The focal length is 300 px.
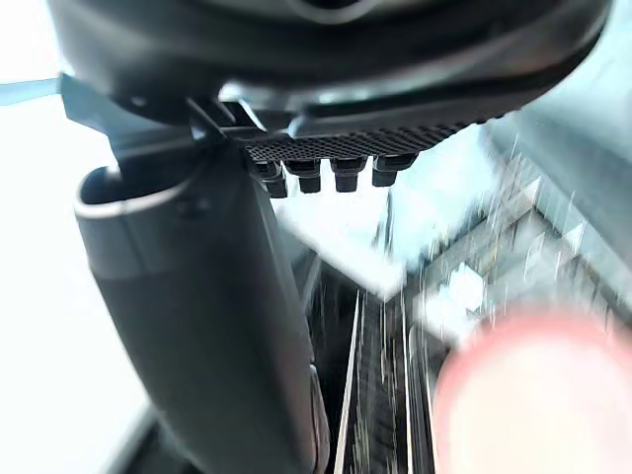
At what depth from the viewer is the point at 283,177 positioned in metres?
0.142

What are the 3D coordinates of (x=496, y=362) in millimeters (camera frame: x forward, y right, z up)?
(255, 148, -103)

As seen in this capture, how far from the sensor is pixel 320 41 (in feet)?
0.139

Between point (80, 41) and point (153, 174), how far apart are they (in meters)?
0.020

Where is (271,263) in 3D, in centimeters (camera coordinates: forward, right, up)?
(6.3, -1.1, -0.4)

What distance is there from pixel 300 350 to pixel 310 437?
2.4 cm

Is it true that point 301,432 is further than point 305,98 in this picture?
Yes

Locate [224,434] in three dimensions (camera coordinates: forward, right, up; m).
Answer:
(0.068, -0.022, -0.043)

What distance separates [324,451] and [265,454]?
0.030 metres

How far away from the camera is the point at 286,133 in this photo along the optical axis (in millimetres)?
65

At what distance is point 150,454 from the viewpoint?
25.1 centimetres

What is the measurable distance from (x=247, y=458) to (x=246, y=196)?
0.204 ft

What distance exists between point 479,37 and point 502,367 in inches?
11.04

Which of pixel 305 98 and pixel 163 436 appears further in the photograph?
pixel 163 436

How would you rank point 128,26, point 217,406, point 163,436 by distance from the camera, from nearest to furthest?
point 128,26 < point 217,406 < point 163,436

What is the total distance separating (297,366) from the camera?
73 mm

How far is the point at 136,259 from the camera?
49 millimetres

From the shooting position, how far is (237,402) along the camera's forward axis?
0.209ft

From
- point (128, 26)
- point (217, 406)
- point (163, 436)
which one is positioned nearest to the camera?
point (128, 26)

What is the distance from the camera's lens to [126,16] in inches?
1.58

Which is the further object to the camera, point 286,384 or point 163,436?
point 163,436

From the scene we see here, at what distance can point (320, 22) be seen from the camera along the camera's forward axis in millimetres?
41

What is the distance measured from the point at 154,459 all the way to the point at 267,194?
0.953ft
